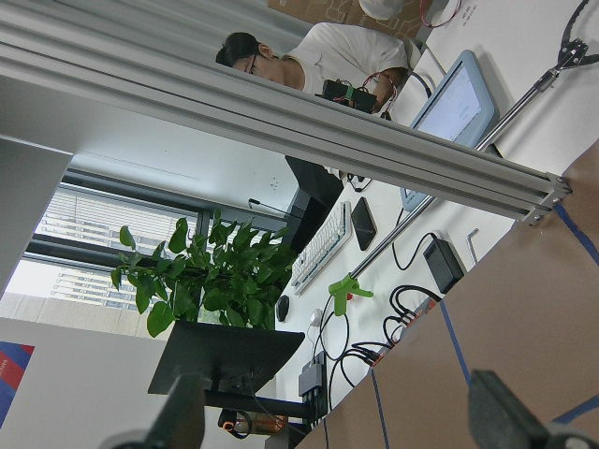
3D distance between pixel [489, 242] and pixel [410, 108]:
48.8 centimeters.
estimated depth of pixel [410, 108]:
110.3 centimeters.
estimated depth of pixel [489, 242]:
74.1 centimeters.
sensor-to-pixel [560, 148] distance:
64.4 centimeters.
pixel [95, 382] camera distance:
237.2 centimeters.
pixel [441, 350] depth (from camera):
68.1 centimeters.
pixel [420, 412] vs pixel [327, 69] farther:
Pixel [327, 69].
